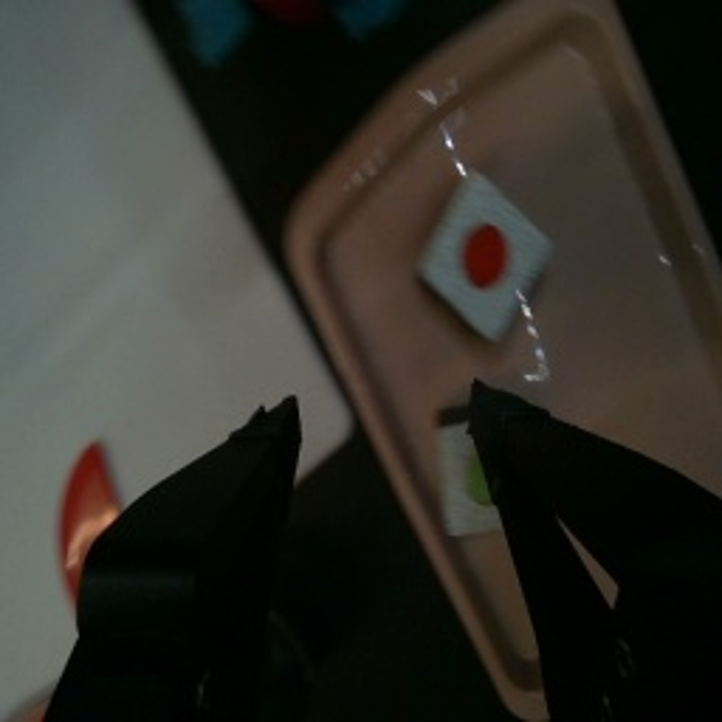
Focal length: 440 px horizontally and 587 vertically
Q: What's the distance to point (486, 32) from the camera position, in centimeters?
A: Maybe 16.9 cm.
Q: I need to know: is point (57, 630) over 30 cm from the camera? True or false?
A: false
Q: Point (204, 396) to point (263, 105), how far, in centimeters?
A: Just about 9.9 cm.
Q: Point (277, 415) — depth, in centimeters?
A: Roughly 12.5 cm.
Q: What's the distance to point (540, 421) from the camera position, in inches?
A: It's roughly 4.4 in from the lens.
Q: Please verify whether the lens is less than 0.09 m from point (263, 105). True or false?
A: false
